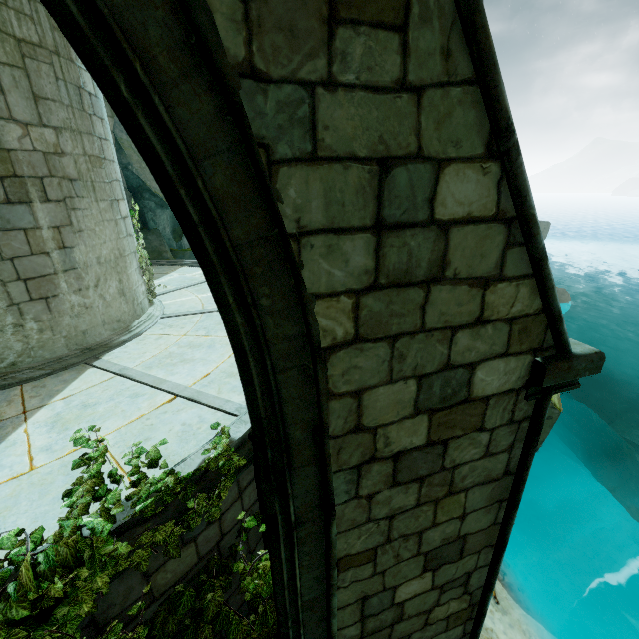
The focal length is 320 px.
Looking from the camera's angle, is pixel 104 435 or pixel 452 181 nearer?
pixel 452 181

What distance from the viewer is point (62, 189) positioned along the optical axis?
557cm

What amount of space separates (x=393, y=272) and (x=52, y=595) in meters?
3.44

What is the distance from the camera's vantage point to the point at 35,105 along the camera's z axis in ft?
16.7

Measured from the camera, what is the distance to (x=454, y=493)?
253 cm

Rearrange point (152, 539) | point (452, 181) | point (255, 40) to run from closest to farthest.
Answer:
point (255, 40)
point (452, 181)
point (152, 539)

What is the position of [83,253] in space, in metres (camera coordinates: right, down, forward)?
(-4.45, -1.25, 6.02)

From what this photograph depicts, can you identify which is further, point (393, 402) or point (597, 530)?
point (597, 530)

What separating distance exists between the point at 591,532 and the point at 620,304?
48134 millimetres

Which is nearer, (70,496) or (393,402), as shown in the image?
(393,402)

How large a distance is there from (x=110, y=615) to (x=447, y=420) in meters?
3.70

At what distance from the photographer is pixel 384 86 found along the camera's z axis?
1324mm

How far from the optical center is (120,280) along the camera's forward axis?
22.7ft

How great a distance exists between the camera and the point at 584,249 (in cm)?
7225

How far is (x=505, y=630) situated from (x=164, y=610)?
6259mm

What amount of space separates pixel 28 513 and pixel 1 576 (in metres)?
0.97

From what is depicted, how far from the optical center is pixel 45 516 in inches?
124

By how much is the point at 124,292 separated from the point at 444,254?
7312 millimetres

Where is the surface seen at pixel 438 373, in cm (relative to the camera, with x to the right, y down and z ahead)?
(75, 34, 201)

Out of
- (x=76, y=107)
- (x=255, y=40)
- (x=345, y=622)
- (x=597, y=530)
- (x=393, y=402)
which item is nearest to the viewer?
(x=255, y=40)

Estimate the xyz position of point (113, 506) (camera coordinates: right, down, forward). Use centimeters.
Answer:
(-204, 185, 315)

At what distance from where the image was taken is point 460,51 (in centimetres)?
136

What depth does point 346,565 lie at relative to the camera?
2.44 metres
